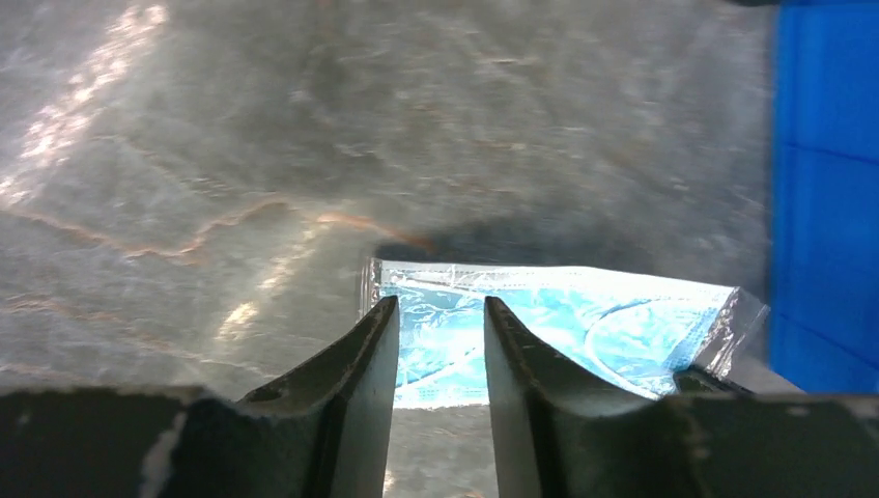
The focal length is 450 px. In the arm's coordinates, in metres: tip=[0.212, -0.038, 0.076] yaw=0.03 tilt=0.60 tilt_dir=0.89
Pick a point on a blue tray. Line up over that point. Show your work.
Blue tray: at (825, 285)
Spot straight below the gripper: (381, 235)
Error right in the picture ≈ 0.302 m
Error up in the picture ≈ -0.075 m
Picture right, in the arm's axes = (cos(yaw), sin(yaw)) = (cos(0.03), sin(0.03)) = (1.000, 0.030)
Picture up, in the arm's axes = (-sin(yaw), cos(yaw)) = (-0.030, 1.000)
Move = error right · picture right + error up · picture up = 0.302 · (1.000, 0.030) + (-0.075) · (-0.030, 1.000) = (0.304, -0.066) m
Target = tip + move = (0.212, -0.038) + (0.304, -0.066) = (0.516, -0.104) m
Length of the move = √(0.304² + (-0.066)²) = 0.311 m
Lined up before moving (within 0.02 m)? 0.311 ≥ 0.02, so no
